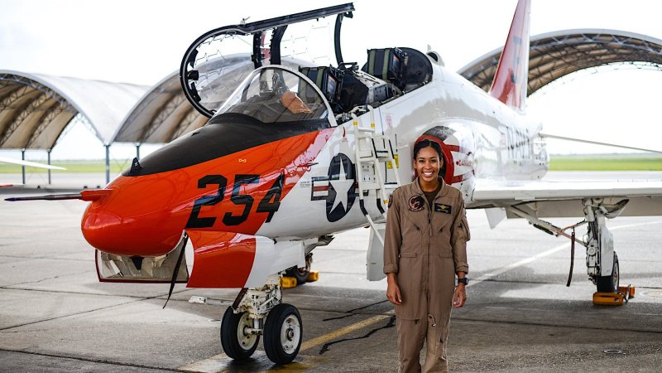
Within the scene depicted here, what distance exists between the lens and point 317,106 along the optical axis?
22.4ft

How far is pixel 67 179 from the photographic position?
58.0 m

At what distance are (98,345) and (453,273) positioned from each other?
383 centimetres

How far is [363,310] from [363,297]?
900 mm

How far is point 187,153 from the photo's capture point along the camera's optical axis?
5.77 metres

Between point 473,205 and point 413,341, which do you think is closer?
point 413,341

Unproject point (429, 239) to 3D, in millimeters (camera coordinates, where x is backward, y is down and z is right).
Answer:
(-4609, 315, 588)

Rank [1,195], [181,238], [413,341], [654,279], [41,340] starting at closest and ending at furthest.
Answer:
[413,341] < [181,238] < [41,340] < [654,279] < [1,195]

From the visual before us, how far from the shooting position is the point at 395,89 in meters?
8.23

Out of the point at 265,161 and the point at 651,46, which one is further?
the point at 651,46

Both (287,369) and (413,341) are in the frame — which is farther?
(287,369)

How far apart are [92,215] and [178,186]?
630 millimetres

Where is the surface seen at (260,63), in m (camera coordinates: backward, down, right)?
(-7.75, -1.24, -0.71)

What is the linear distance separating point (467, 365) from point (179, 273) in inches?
95.8

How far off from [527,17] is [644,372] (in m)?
10.1

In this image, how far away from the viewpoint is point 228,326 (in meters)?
6.33

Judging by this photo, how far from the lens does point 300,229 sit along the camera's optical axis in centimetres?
636

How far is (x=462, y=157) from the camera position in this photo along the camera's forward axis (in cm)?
811

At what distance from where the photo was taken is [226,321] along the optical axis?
20.9ft

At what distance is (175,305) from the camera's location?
9.18 meters

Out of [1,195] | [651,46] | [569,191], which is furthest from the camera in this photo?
[1,195]

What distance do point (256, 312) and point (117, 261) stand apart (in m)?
1.18

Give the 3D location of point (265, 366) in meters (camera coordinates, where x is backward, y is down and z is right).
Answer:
(-6.25, 1.46, -0.54)
